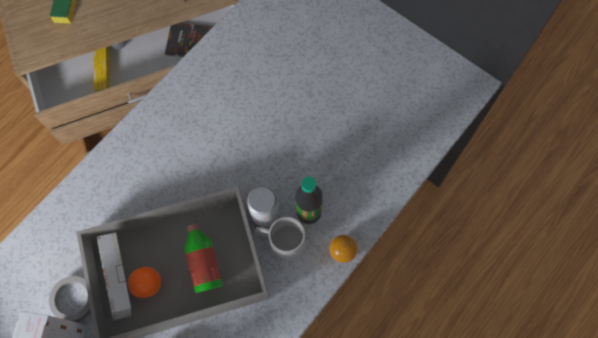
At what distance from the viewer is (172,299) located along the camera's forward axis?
1444 mm

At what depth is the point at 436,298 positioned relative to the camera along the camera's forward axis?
231.3 cm

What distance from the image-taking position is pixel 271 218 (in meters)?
1.44

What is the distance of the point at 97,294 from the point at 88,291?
0.149 feet

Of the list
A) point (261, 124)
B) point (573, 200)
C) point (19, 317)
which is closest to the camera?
point (19, 317)

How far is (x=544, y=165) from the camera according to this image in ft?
8.12

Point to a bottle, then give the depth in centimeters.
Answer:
[202,260], 138.7 centimeters

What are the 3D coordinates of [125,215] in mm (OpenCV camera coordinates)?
(-419, 113, 1513)

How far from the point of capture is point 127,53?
210.4 cm

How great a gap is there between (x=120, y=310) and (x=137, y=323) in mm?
101

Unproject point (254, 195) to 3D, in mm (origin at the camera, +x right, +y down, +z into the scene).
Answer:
(-98, 59, 1397)

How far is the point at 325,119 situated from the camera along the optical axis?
1.59 m

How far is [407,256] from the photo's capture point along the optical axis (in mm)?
2366

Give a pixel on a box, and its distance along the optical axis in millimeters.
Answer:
(114, 276), 1364 millimeters

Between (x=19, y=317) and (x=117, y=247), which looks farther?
(x=117, y=247)

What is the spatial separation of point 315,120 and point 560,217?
4.268ft

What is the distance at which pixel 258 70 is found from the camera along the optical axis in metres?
1.64

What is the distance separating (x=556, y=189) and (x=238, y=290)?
1526 millimetres

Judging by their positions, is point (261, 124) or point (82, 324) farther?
point (261, 124)
